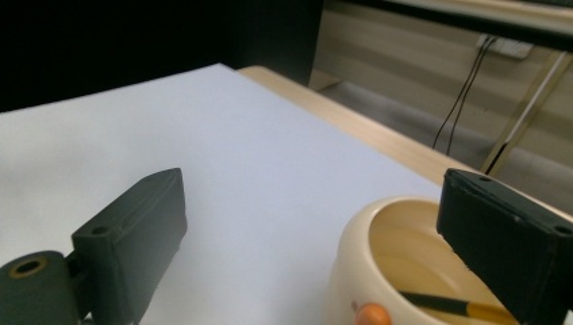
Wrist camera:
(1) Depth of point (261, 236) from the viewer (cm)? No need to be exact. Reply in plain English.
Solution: Around 28cm.
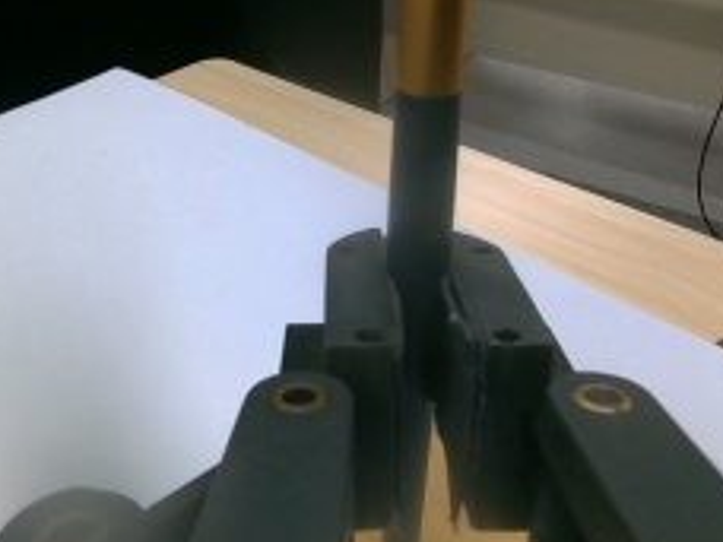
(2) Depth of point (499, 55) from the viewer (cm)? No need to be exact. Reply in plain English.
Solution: Around 159cm.
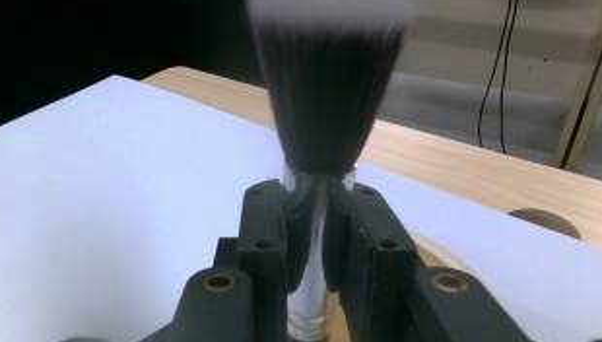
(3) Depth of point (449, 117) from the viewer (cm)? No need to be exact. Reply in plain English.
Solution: Around 152cm.
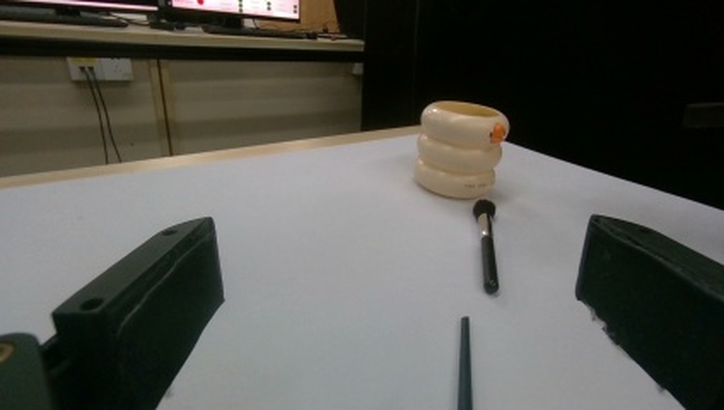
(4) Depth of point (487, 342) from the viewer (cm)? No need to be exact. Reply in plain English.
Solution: Around 24cm.
